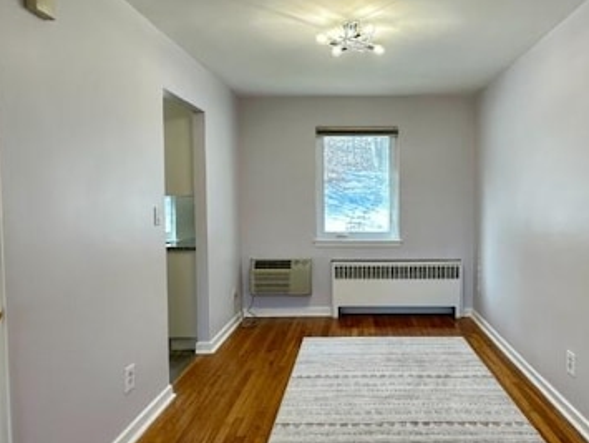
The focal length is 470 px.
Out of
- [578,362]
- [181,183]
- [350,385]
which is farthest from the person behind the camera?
[181,183]

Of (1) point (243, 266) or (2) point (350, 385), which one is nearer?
(2) point (350, 385)

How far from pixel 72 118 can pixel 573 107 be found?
2491 mm

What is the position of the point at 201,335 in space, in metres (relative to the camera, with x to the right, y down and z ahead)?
(-0.73, 0.94, 4.00)

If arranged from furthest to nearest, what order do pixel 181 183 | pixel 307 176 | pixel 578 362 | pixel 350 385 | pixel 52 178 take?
pixel 307 176 > pixel 181 183 > pixel 350 385 > pixel 578 362 > pixel 52 178

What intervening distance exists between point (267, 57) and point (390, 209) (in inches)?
87.3

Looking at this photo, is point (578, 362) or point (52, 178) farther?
point (578, 362)

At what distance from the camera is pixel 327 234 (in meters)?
5.06

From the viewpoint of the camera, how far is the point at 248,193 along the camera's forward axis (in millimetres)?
5049

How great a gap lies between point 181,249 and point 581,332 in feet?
9.89

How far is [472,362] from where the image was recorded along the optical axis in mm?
3396

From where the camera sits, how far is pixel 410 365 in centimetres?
339

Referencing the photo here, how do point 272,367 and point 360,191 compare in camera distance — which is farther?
point 360,191

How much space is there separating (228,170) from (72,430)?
284 cm

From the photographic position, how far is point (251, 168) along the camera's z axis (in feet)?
16.5

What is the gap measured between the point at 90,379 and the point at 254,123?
10.8 ft

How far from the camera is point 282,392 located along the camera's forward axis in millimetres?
3068

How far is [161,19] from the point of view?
277cm

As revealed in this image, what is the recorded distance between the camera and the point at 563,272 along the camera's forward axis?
8.50 feet

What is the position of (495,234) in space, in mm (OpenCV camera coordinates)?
(1787, 119, 3966)

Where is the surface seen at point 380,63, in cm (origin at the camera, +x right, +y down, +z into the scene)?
(68, -122, 356)

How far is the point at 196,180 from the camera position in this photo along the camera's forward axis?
154 inches

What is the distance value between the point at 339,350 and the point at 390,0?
2.63m
